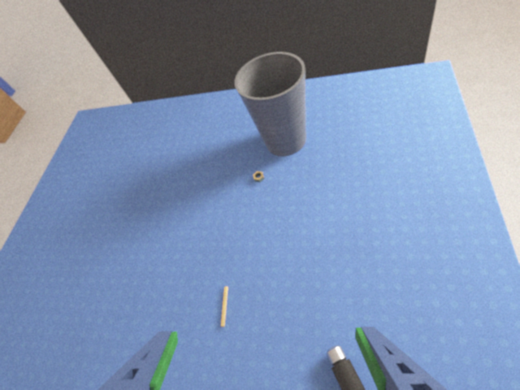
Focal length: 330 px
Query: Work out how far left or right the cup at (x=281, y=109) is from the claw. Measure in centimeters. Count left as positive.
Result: -2.1
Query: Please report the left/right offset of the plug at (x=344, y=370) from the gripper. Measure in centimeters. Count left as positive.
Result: -6.8
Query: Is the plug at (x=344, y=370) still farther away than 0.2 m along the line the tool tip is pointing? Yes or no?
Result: No
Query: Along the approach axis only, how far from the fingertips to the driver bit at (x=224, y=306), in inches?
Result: 8.2
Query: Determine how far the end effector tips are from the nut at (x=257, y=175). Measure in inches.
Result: 12.8
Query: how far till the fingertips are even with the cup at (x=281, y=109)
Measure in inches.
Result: 10.7
